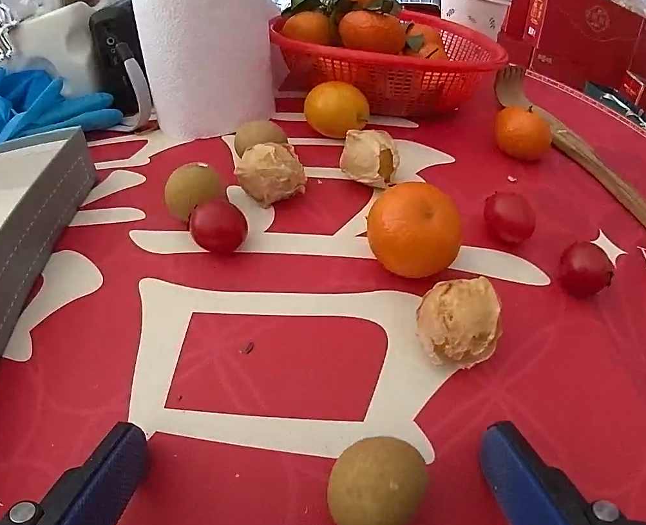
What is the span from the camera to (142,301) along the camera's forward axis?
0.143 metres

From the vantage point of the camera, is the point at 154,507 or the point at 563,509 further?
the point at 154,507

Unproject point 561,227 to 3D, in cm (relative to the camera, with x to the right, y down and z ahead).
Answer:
(12.5, -2.2, 18.1)

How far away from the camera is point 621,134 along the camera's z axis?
0.289 m

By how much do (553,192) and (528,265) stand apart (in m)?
0.074

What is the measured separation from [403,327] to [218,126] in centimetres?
16.5

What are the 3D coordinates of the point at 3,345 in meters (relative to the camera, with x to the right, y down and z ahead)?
(-0.134, 0.030, 0.124)

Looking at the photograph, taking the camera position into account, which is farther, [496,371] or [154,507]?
[496,371]

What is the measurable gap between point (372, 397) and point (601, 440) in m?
0.088

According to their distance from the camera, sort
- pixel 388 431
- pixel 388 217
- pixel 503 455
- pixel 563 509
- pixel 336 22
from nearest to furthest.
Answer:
pixel 563 509 → pixel 503 455 → pixel 388 431 → pixel 388 217 → pixel 336 22

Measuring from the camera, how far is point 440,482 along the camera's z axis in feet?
0.327

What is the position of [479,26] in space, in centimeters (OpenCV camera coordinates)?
(14.6, -22.8, 30.5)

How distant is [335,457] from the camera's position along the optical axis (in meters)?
0.106

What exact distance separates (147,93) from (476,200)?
20.4cm

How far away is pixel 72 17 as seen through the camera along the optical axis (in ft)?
0.648

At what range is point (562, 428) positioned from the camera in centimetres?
11.0

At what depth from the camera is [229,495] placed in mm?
96

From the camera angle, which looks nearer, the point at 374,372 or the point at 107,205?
the point at 374,372

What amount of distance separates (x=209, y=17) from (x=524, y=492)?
23.8cm

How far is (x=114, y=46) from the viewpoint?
21.9 cm

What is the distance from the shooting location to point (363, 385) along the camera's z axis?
122 millimetres

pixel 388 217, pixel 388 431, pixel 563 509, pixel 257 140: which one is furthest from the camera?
pixel 257 140

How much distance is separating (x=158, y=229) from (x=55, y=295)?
0.057 meters
